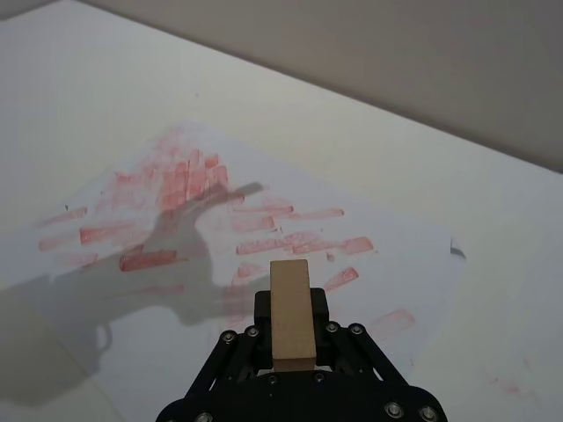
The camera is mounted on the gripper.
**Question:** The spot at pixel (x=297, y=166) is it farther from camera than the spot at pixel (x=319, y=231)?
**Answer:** yes

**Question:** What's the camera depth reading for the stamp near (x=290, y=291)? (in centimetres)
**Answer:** 15.2

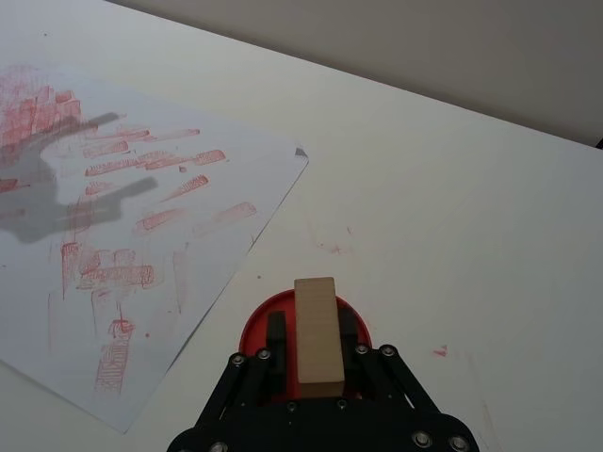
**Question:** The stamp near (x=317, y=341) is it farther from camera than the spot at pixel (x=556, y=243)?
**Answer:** no

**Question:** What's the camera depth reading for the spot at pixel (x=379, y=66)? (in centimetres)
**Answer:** 32.5

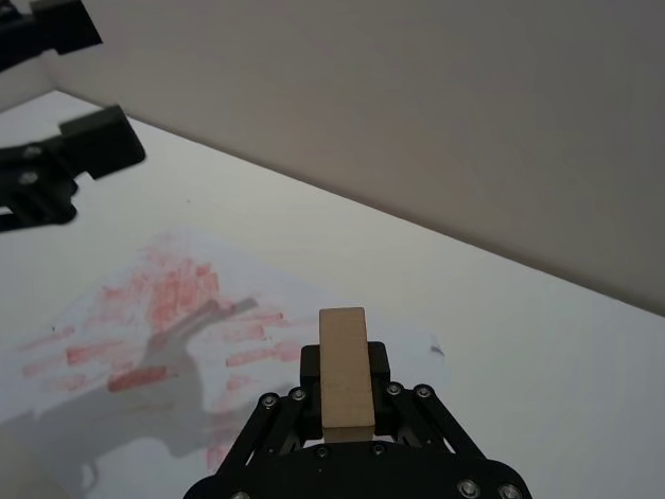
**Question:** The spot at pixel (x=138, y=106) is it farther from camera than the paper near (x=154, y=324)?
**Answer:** yes

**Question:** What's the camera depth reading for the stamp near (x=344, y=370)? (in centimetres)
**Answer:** 14.7

